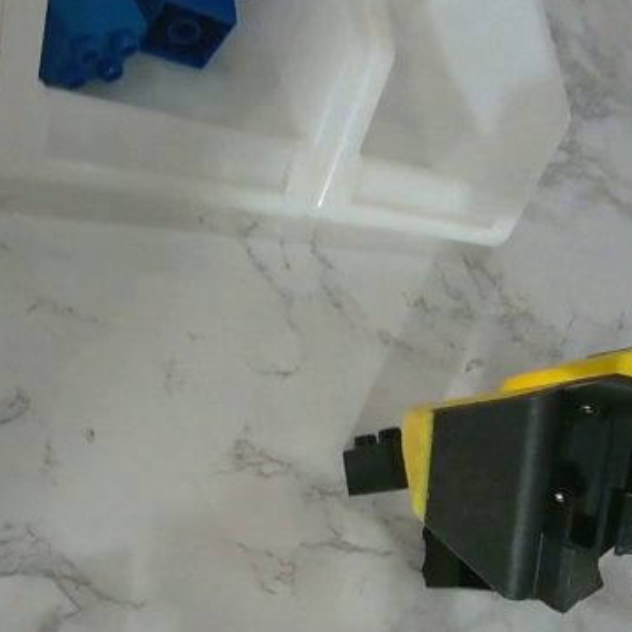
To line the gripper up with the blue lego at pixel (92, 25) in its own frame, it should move 7.7 centimeters to the left and 6.4 centimeters up.
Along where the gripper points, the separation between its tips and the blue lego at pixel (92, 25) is 19.4 centimeters.
